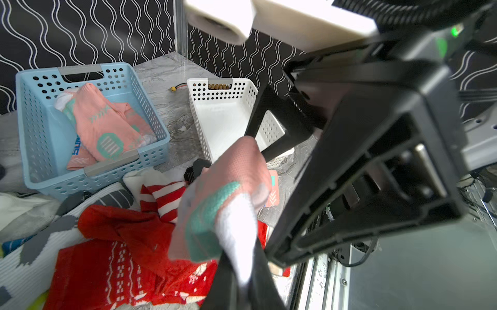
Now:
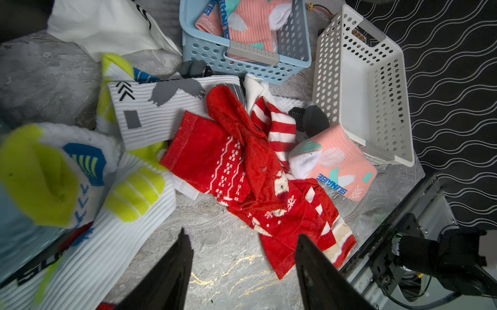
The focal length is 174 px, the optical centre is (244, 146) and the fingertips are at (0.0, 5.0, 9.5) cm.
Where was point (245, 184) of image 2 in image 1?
[144, 273]
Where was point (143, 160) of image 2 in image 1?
out of view
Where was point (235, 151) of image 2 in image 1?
[122, 251]
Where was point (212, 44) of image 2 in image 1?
[71, 179]
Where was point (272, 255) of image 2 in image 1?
out of view
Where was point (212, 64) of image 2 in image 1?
[90, 187]
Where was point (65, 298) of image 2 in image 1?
out of view
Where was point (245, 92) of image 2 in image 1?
[129, 190]
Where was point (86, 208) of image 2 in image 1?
out of view
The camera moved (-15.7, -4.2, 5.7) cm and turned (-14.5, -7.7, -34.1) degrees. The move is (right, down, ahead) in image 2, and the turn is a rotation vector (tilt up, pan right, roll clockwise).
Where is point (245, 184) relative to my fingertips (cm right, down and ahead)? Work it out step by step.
Match in image 1: (144, 273)
Lens distortion: small
Without the rotation = (144, 273) rotated by (14.5, 7.7, 34.1) degrees = (147, 155)
Parallax in x = 147 - 245 = -98 px
Pixels from centre = 147 - 244 = -97 px
Depth = (focal length * move right - pixels from centre * move ahead) / parallax = (174 * (-15.7) - (-97) * 5.7) / (-98) = (-2731.8 - (-552.9)) / (-98) = -2178.9 / (-98) = 22.2 cm
Right of the camera ~ 0.0 cm
Down from the camera ~ 4.5 cm
Offset = (right, down, depth) - fingertips = (0.0, 4.5, 22.2) - (0.0, 5.0, 9.5) = (0.0, -0.5, 12.7) cm
If I closed now, would that point be between the fingertips? no
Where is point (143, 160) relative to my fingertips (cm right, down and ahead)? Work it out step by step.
Match in image 1: out of view, so can't triangulate
Depth by eye ~ 20.9 cm
Right of the camera ~ -12.2 cm
Down from the camera ~ 1.5 cm
Offset = (right, down, depth) - fingertips = (-12.2, 1.5, 20.9) - (0.0, 5.0, 9.5) = (-12.2, -3.5, 11.4) cm
If I closed now, would that point be between the fingertips? no
